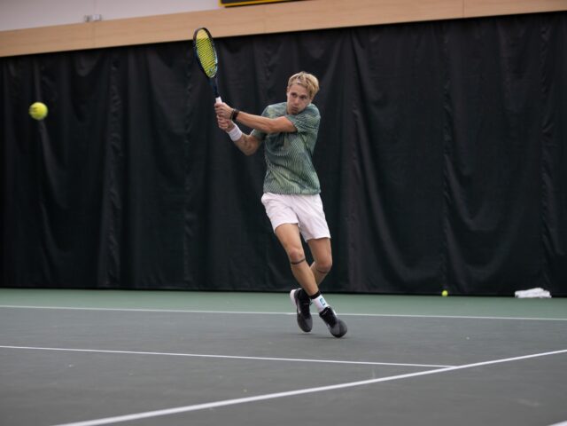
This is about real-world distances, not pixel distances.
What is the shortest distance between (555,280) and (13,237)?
6810 mm

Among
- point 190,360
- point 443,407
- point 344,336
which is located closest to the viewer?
point 443,407

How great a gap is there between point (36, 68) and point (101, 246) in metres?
2.46

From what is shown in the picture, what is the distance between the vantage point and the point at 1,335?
6305 millimetres

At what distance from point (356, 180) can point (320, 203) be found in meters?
4.81

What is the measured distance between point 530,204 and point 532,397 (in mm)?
7122

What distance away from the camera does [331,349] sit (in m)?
5.54

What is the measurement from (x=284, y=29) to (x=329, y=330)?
229 inches

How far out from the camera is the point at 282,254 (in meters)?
11.7

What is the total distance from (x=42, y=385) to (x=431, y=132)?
298 inches

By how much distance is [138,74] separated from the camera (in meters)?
12.6

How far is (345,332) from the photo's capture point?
617cm

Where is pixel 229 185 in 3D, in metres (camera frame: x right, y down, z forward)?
(-0.62, -0.32, 11.97)

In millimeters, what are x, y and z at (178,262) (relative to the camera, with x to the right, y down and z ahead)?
(-1247, 584, 12258)

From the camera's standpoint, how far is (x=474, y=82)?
10.9m

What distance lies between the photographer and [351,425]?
3176 mm

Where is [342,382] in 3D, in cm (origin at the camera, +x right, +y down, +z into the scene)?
(24, 69, 419)

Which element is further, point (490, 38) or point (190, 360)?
point (490, 38)

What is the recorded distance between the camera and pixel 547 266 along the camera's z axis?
10.6m

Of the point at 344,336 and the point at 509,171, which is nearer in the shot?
the point at 344,336

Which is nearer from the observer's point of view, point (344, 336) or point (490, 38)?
point (344, 336)

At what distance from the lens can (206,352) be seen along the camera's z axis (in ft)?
17.6

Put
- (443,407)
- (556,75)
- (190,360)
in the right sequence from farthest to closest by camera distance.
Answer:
(556,75) → (190,360) → (443,407)
